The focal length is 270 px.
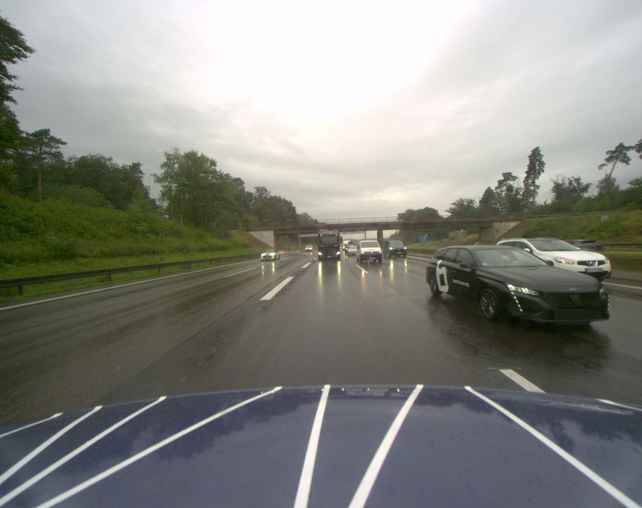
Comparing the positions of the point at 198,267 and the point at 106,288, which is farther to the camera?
the point at 198,267

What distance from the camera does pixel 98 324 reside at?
260 inches

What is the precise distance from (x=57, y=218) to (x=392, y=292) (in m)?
22.5

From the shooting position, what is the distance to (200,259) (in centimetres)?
2697

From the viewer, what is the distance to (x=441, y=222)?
59.9 m

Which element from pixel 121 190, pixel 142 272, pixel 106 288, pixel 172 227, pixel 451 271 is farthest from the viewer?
pixel 121 190

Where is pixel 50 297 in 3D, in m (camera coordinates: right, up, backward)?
(-10.48, -1.67, -11.02)

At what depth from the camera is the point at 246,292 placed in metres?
10.3

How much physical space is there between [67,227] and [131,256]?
416 cm

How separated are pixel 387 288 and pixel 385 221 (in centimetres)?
5156

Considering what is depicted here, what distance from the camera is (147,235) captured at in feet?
83.3

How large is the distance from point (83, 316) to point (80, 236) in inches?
629

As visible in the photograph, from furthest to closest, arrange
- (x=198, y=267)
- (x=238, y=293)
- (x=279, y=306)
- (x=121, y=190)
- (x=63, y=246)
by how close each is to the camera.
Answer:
1. (x=121, y=190)
2. (x=198, y=267)
3. (x=63, y=246)
4. (x=238, y=293)
5. (x=279, y=306)

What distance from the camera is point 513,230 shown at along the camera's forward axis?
184 feet

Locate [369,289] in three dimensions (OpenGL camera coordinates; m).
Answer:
(1.81, -1.28, -10.02)

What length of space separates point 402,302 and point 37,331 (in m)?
8.53

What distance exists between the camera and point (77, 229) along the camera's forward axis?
63.3 ft

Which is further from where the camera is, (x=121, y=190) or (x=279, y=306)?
(x=121, y=190)

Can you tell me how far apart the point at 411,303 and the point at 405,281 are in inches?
166

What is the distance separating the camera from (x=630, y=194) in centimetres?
5852

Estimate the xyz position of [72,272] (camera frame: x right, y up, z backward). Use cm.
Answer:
(-1249, -92, -1422)

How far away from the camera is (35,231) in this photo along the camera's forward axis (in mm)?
16806

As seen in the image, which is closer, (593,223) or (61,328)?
(61,328)
